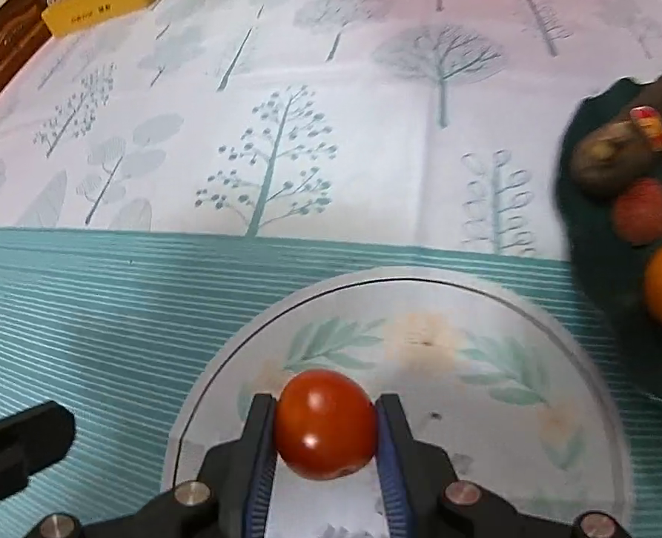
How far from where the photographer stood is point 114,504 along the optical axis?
0.175 meters

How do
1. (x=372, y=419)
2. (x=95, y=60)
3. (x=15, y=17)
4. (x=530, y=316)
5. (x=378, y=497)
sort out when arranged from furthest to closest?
(x=15, y=17) → (x=95, y=60) → (x=530, y=316) → (x=378, y=497) → (x=372, y=419)

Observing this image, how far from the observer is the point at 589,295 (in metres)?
0.162

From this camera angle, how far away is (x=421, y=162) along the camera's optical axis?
0.799ft

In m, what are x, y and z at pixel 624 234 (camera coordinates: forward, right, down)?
(0.184, 0.141, -0.018)

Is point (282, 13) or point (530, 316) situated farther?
point (282, 13)

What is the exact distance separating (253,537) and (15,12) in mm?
1614

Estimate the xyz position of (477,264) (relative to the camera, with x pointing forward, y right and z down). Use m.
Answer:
(0.206, 0.069, -0.002)

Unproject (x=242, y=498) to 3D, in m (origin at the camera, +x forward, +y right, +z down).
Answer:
(0.075, -0.016, 0.042)

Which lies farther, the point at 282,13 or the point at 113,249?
the point at 282,13

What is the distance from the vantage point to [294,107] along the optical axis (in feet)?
0.943

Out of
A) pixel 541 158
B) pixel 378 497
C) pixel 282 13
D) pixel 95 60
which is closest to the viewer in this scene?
pixel 378 497

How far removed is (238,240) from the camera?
0.782ft

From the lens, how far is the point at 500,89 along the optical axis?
0.873 ft

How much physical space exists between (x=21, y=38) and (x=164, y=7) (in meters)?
1.092

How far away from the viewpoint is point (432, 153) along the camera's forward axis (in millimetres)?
246

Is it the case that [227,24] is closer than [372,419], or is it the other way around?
[372,419]

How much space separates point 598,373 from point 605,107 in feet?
0.494

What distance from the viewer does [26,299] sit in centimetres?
25.0

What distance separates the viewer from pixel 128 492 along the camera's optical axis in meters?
0.177

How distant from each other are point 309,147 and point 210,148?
0.226 ft

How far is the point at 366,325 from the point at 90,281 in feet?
0.552

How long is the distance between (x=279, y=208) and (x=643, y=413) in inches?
8.21
